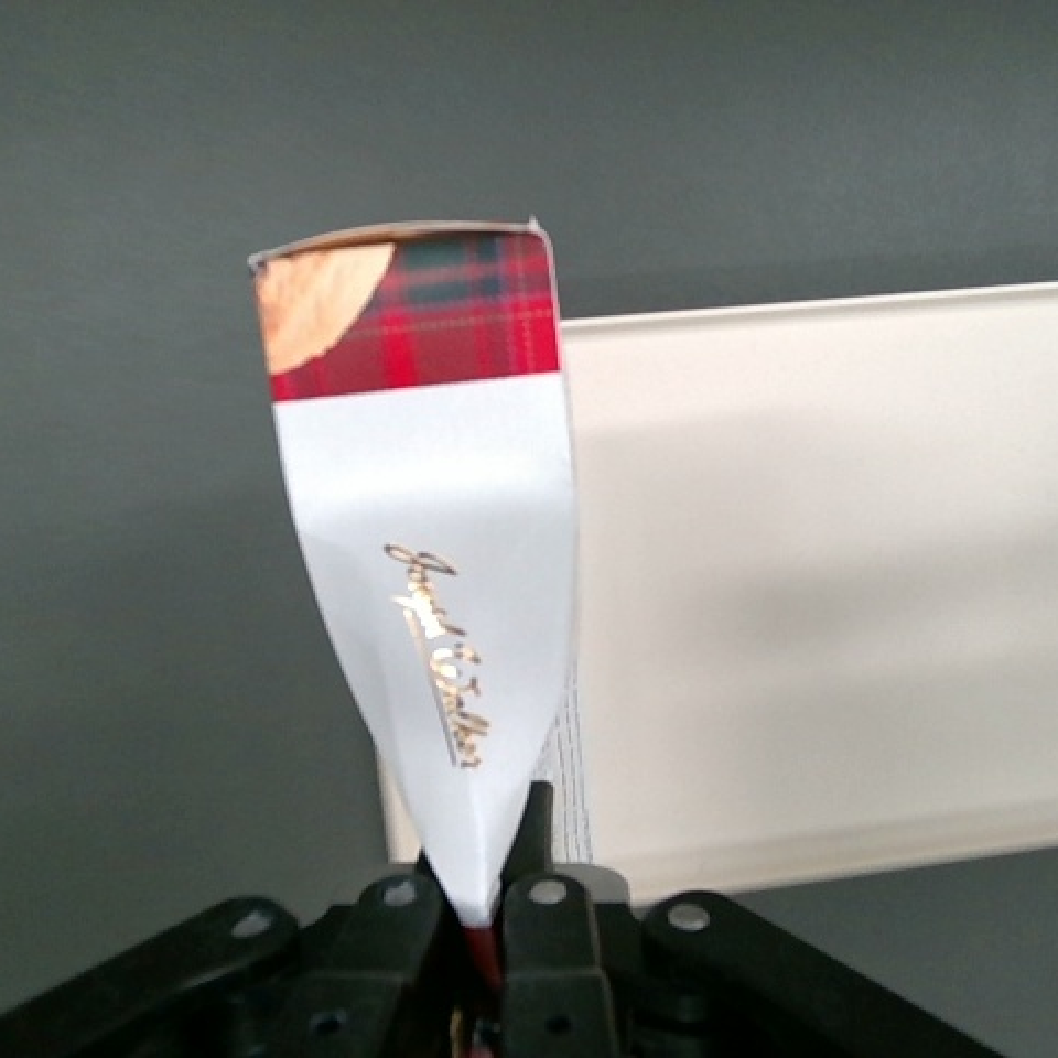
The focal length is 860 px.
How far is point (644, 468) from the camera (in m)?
0.38
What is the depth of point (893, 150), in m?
0.38
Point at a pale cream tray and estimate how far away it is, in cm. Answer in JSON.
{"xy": [880, 534], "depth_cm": 39.3}
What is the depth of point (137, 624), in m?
0.38
